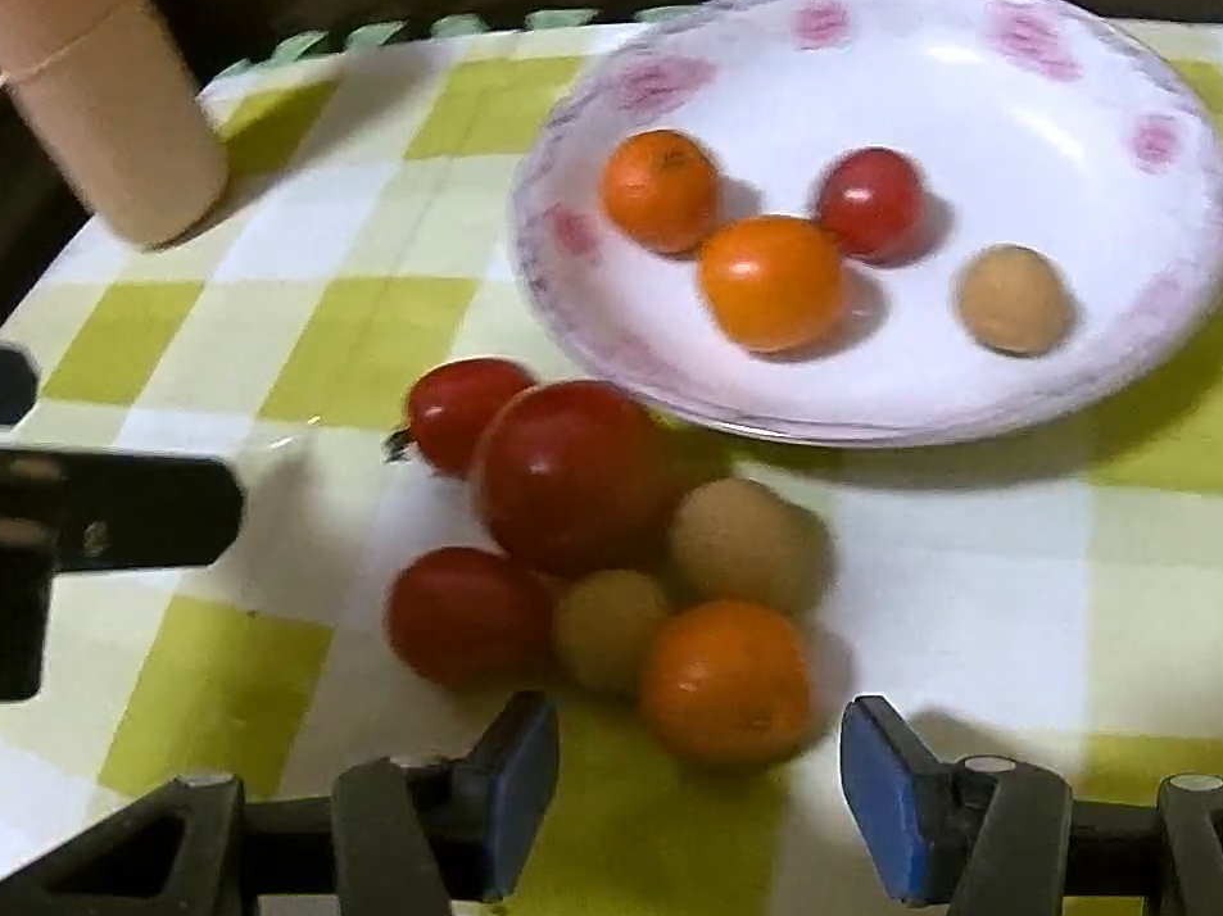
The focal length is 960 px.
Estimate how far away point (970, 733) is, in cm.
17.4
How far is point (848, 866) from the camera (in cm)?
16.5
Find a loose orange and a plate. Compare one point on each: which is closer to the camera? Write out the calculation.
Loose orange: at (725, 681), depth ≈ 16.2 cm
Plate: at (1073, 53), depth ≈ 23.8 cm
Compare the depths: 16.2 < 23.8
Closer: loose orange
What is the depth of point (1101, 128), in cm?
23.2
